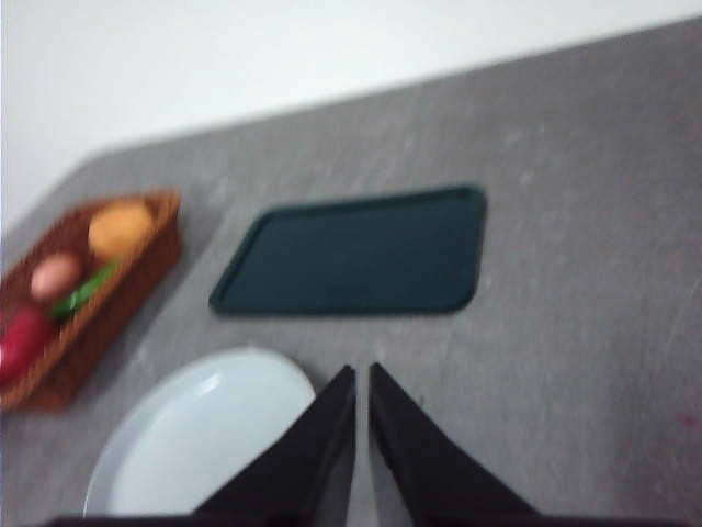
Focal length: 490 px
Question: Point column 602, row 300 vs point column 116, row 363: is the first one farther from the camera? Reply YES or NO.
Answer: NO

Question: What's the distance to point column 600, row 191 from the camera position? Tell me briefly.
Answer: I'd say 43.0cm.

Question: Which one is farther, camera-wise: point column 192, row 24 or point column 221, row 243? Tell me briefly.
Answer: Probably point column 192, row 24.

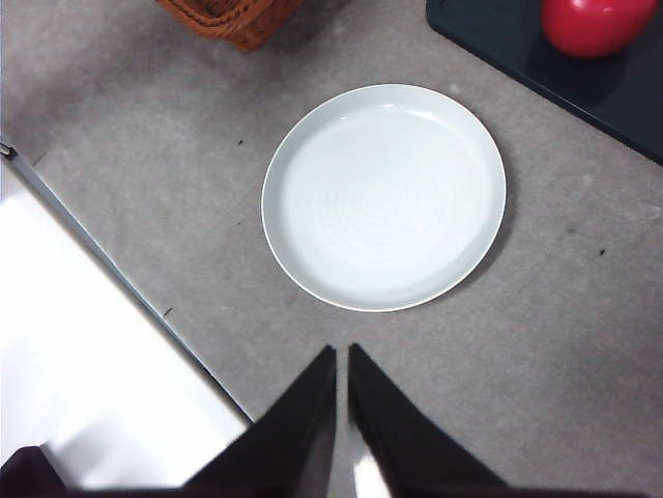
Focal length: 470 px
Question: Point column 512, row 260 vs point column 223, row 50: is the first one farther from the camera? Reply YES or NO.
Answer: NO

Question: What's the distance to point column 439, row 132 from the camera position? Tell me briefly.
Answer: I'd say 37.3cm.

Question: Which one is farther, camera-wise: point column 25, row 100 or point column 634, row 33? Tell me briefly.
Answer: Probably point column 25, row 100.

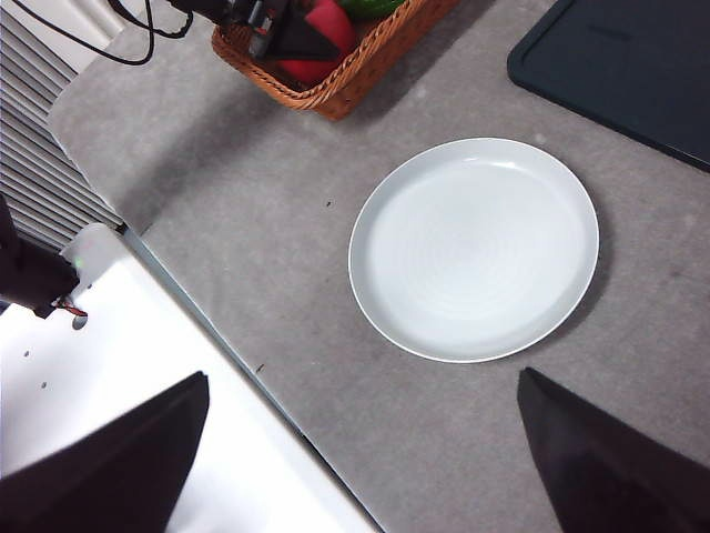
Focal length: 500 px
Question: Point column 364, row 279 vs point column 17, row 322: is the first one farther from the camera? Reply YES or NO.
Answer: NO

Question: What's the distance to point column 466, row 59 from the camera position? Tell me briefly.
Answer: I'd say 47.1cm.

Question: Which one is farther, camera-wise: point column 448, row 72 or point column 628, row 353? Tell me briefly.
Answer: Probably point column 448, row 72.

